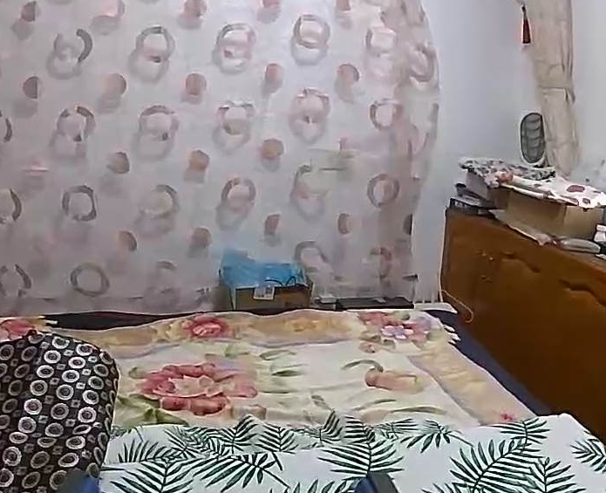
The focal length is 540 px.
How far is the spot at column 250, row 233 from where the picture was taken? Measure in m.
about 2.221 meters
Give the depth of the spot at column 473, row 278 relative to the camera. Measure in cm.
about 225.9 centimeters
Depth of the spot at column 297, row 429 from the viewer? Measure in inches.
about 38.2 inches
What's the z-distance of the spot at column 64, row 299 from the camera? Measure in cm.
about 203.9 centimeters
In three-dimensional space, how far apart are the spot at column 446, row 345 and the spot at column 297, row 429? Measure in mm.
about 643 millimeters
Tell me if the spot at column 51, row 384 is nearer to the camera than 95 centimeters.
yes
